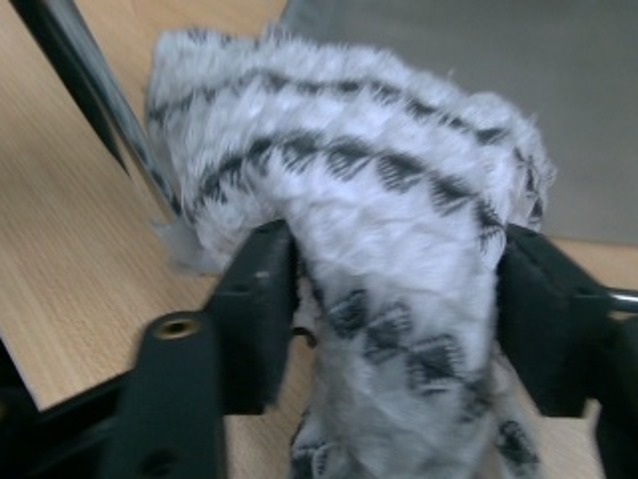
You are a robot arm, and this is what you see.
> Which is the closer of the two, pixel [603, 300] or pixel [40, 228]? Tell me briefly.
Pixel [603, 300] is nearer.
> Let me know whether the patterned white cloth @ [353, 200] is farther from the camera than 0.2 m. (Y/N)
N.
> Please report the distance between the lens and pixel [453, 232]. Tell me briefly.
Estimated at 0.079 m.
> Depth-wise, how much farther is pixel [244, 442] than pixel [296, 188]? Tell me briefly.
0.031 m farther.
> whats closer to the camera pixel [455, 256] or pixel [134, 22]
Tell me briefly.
Pixel [455, 256] is closest.
